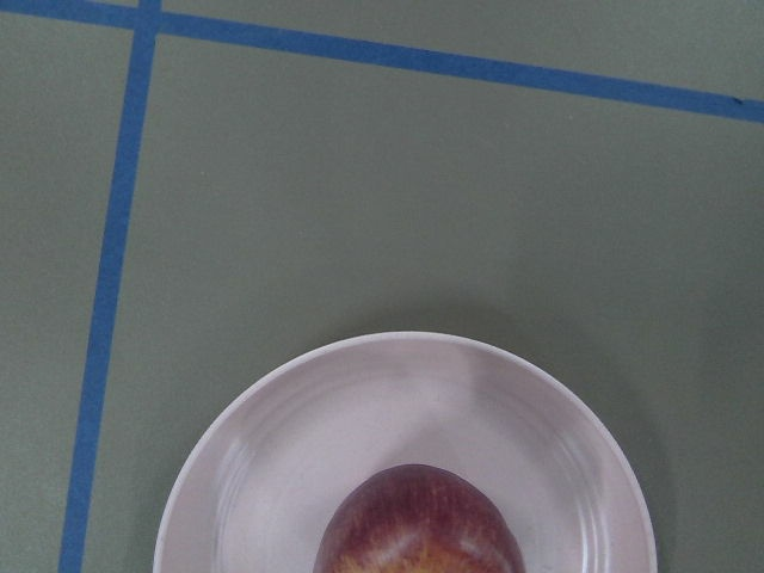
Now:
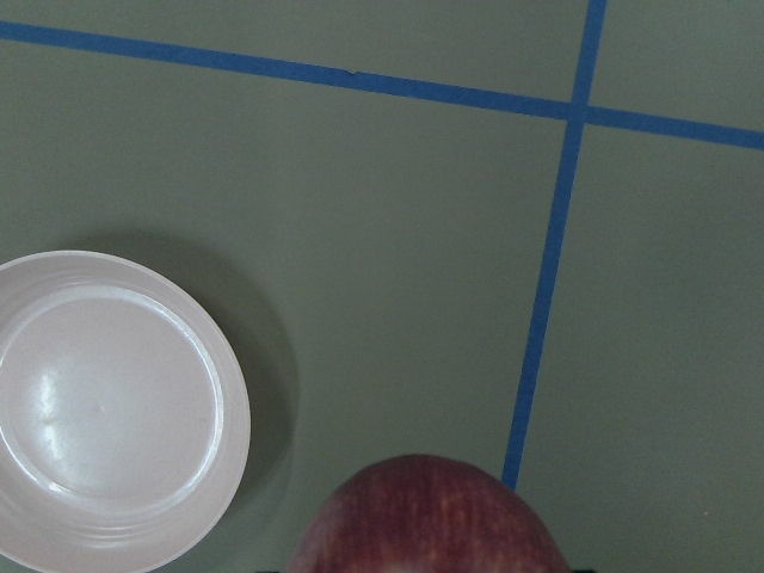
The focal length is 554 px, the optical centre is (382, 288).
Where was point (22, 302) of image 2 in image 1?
[305, 405]
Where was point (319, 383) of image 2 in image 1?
[704, 510]
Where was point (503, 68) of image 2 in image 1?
out of view
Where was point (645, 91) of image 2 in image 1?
out of view
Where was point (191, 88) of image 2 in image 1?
[542, 111]
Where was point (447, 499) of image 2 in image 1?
moved
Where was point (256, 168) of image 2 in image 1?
[625, 216]
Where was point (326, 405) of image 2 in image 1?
[713, 540]
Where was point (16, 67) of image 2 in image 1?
[302, 82]
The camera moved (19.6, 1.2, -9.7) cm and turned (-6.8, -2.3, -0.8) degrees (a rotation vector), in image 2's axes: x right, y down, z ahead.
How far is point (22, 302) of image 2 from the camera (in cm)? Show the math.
Same point in image 1: (305, 405)
Lens distortion: small
Without the rotation = (305, 405) rotated by (6.8, 2.3, 0.8) degrees = (328, 336)
Disparity in x = 328 - 22 = 306 px
Pixels from centre = 328 - 382 = -54 px
Depth = (focal length * move right - pixels from centre * move ahead) / disparity = (554 * 19.6 - (-54) * (-9.7)) / 306 = (10858.4 - 523.8) / 306 = 10334.6 / 306 = 33.8 cm
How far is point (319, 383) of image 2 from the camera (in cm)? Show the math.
Same point in image 1: (704, 510)
Lens distortion: small
Without the rotation = (704, 510) rotated by (6.8, 2.3, 0.8) degrees = (718, 446)
Disparity in x = 718 - 319 = 399 px
Pixels from centre = 718 - 382 = 336 px
Depth = (focal length * move right - pixels from centre * move ahead) / disparity = (554 * 19.6 - 336 * (-9.7)) / 399 = (10858.4 - (-3259.2)) / 399 = 14117.6 / 399 = 35.4 cm
